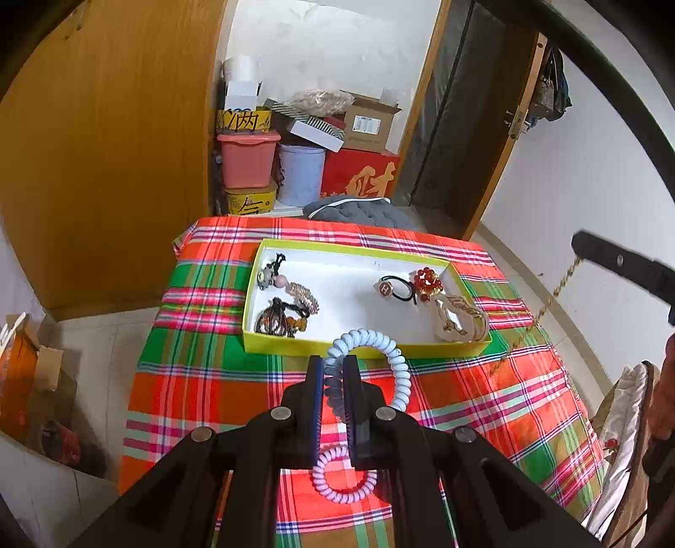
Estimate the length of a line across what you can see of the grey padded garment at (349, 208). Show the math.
Real size ≈ 42.4 cm
Edge pixels: (307, 204), (411, 215)
Apparent size = sqrt((411 - 307)^2 + (215 - 204)^2) = 105 px
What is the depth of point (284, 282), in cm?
30.2
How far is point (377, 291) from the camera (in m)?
0.336
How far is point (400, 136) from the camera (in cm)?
118.4
